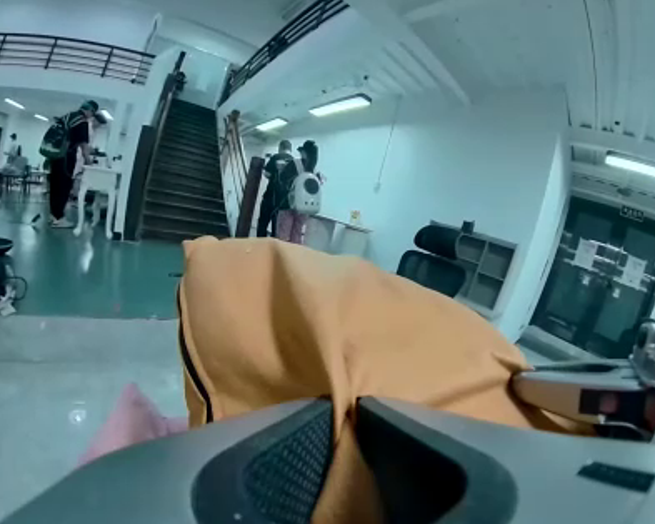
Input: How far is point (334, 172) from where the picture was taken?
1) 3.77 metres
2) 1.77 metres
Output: 1
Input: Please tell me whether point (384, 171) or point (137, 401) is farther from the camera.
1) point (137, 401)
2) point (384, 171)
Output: 2
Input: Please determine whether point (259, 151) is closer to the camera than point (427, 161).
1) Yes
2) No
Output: 2
